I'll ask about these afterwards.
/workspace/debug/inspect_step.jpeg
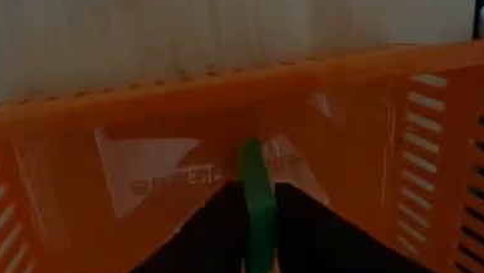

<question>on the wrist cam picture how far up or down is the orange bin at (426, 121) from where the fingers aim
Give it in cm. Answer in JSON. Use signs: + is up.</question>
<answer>{"up_cm": 1.6}</answer>
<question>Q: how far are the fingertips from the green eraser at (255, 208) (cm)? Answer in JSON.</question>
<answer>{"estimate_cm": 1.5}</answer>
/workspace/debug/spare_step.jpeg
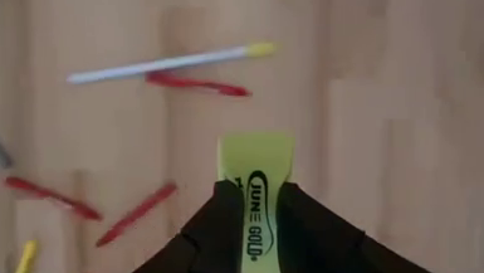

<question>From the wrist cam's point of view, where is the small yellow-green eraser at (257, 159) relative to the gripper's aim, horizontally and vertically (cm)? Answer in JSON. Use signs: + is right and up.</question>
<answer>{"right_cm": -0.3, "up_cm": 1.5}</answer>
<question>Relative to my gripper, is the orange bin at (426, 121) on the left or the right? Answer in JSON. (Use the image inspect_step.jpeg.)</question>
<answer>{"estimate": "right"}</answer>
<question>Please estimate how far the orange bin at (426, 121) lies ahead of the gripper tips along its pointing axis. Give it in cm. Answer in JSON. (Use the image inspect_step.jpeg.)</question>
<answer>{"estimate_cm": 2.4}</answer>
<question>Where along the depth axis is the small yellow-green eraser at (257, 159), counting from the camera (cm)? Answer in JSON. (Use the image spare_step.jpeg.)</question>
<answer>{"estimate_cm": 10.1}</answer>
